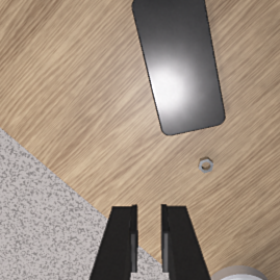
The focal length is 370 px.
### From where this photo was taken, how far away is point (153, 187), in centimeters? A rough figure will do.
45 centimeters.

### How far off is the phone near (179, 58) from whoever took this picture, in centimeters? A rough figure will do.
Roughly 39 centimeters from the viewpoint.

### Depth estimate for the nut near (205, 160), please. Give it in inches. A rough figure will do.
Roughly 17 inches from the viewpoint.

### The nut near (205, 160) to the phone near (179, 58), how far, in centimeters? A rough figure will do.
Looks like 12 centimeters.

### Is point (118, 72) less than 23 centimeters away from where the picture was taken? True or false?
false

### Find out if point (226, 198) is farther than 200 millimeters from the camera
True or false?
true

